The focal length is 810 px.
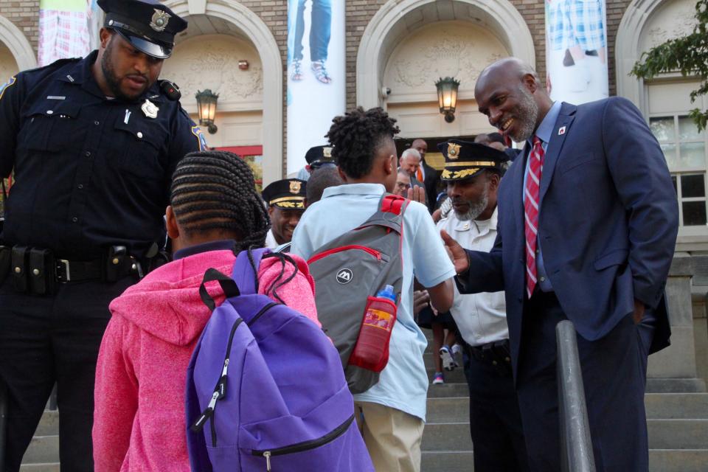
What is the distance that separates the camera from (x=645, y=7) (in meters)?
13.8

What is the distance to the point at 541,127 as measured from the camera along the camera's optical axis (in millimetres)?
3588

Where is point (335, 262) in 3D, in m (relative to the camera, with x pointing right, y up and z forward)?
(-0.07, -0.10, 3.07)

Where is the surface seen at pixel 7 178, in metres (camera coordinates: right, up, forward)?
(-1.49, 0.25, 3.48)

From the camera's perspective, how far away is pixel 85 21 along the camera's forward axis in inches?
541

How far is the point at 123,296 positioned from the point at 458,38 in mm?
13779

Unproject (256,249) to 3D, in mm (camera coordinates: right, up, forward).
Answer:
(-275, -38, 2283)

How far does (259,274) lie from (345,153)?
1.37 m

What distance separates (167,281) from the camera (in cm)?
221

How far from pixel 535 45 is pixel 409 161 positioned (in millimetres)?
6179

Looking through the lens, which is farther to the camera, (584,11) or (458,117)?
(458,117)

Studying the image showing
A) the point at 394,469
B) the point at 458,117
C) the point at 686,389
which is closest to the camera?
the point at 394,469

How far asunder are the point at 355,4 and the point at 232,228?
13071 mm

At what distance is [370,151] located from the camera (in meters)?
3.45

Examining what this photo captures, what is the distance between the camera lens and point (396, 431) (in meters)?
3.03

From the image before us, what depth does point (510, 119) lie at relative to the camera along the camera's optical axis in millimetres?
3551

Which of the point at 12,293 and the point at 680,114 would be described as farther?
the point at 680,114

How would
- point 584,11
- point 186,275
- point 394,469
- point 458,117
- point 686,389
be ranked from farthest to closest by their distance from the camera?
point 458,117 → point 584,11 → point 686,389 → point 394,469 → point 186,275

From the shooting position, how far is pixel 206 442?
1918mm

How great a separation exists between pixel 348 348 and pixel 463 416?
151 inches

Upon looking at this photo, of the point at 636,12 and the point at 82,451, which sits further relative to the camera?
the point at 636,12

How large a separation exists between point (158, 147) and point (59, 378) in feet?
3.33

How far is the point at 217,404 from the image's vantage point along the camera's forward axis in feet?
6.22
